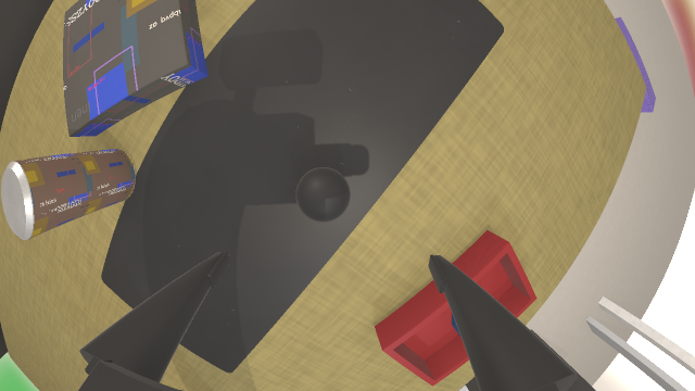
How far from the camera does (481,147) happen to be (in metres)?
0.239

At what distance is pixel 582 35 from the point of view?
22.7cm

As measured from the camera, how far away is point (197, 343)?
248 millimetres

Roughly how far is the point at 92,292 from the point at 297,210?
0.310 metres

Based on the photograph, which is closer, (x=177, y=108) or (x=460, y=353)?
(x=177, y=108)

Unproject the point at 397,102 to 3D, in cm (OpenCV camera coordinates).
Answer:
(4.4, -8.1, 22.2)

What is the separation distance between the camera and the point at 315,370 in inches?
10.64

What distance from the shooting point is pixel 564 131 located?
0.816 ft

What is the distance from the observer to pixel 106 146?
196 mm

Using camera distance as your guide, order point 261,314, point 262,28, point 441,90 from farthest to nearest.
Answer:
point 261,314, point 441,90, point 262,28

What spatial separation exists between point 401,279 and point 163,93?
0.288 meters

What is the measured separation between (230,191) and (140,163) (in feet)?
0.337

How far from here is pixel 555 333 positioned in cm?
135.3

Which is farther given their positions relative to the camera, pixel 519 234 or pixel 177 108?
pixel 519 234

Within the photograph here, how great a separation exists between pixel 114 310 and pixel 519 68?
56.1 centimetres

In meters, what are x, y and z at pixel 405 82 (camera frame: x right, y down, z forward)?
(0.051, -0.100, 0.219)

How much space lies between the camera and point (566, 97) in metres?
0.241
